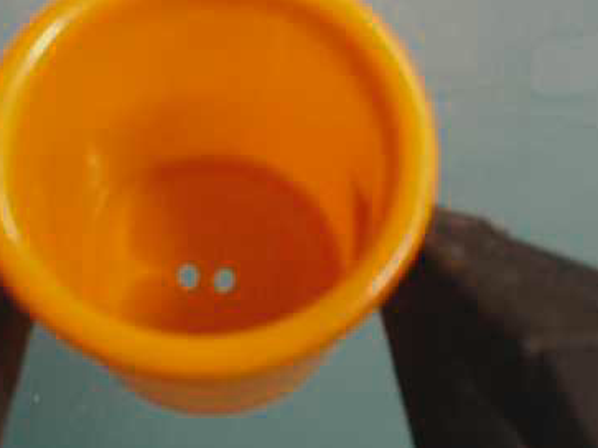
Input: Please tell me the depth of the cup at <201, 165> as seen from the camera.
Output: 157 mm
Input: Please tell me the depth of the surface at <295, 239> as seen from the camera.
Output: 159 mm
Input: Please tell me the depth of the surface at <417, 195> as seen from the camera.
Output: 116 mm
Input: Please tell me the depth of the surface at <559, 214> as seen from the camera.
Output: 252 mm
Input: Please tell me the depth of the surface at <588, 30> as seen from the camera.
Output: 280 mm
